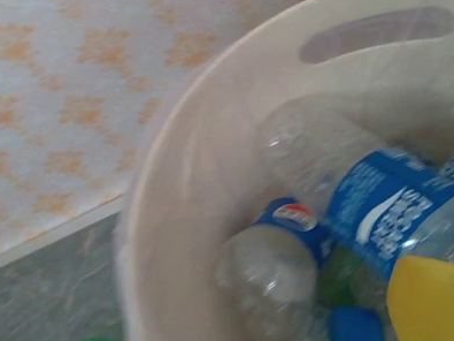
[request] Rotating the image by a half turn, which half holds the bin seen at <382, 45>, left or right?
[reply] left
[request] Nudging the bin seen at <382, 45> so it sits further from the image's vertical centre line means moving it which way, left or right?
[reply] right
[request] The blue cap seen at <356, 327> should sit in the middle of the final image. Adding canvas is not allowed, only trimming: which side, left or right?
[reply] left
